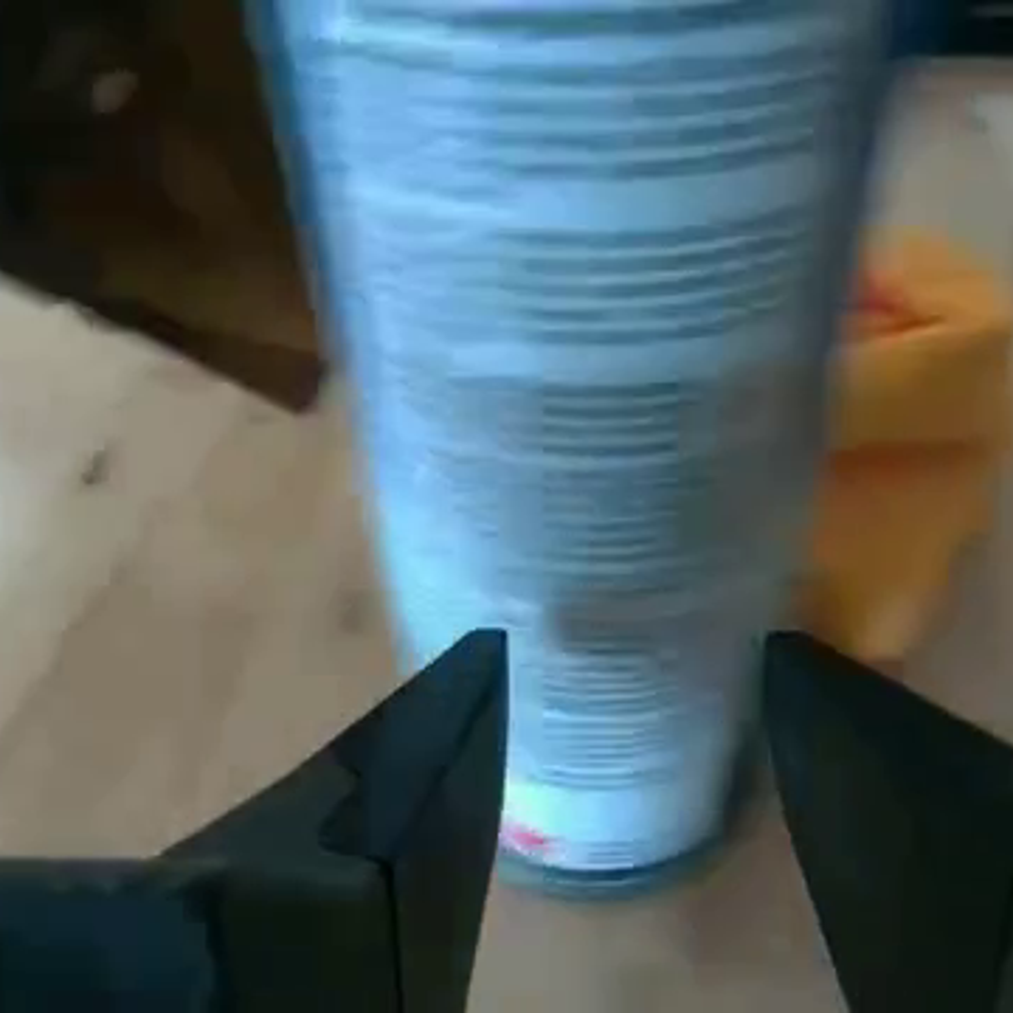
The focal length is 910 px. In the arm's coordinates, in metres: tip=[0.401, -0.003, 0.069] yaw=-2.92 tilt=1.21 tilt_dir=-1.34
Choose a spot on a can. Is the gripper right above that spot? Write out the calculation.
Can: at (583, 156)
Where the gripper would land: (619, 970)
Gap right in the image: about -0.005 m
Gap up in the image: about 0.010 m
Image right, in the arm's axes = (cos(yaw), sin(yaw)) = (cos(-2.92), sin(-2.92)) = (-0.976, -0.220)
Image up, in the arm's axes = (-sin(yaw), cos(yaw)) = (0.220, -0.976)
Move = gap right * image right + gap up * image up = -0.005 * (-0.976, -0.220) + 0.010 * (0.220, -0.976) = (0.007, -0.009) m
New position = tip + move = (0.401, -0.003) + (0.007, -0.009) = (0.408, -0.012) m
Distance to move = sqrt(0.007^2 + (-0.009)^2) = 0.011 m
Lined up (within 0.02 m)? 0.011 < 0.02, so yes
